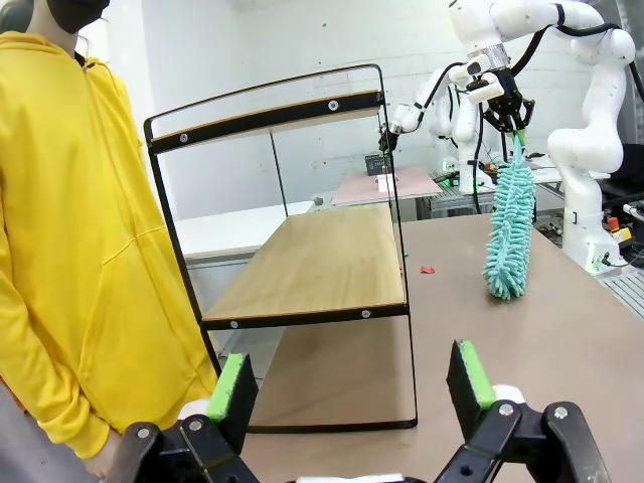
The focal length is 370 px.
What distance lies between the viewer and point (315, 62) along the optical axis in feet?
10.77

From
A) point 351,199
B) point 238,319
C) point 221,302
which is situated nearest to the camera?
point 238,319

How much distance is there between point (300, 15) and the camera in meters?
3.12

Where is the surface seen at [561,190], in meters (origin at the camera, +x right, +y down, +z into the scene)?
(1.550, -0.365, 1.985)

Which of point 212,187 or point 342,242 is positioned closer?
point 342,242

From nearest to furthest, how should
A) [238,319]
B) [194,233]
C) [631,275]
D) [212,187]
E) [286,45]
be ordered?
1. [238,319]
2. [631,275]
3. [194,233]
4. [212,187]
5. [286,45]

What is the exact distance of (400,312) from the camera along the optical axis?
0.31 metres

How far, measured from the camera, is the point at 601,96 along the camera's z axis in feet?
2.26

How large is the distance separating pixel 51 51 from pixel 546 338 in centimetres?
84.1

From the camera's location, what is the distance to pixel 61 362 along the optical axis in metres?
0.41

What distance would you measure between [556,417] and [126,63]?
223.4 cm

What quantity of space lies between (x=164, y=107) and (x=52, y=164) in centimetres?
171.3

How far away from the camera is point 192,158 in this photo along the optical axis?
215.0cm

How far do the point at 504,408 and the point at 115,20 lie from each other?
233.3cm

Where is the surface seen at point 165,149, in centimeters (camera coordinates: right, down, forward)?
(-13.5, -8.4, 28.7)

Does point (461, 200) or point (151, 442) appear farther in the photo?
point (461, 200)

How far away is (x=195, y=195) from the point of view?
84.47 inches

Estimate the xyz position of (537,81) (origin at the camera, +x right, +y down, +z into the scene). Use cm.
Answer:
(226.0, -174.1, 307.4)

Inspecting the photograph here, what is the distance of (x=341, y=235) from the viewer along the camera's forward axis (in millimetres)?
529

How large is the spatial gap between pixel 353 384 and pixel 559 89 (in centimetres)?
407.5

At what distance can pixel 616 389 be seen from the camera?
0.31 meters

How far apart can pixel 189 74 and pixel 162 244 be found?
197.9cm

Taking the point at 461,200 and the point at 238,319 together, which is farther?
the point at 461,200
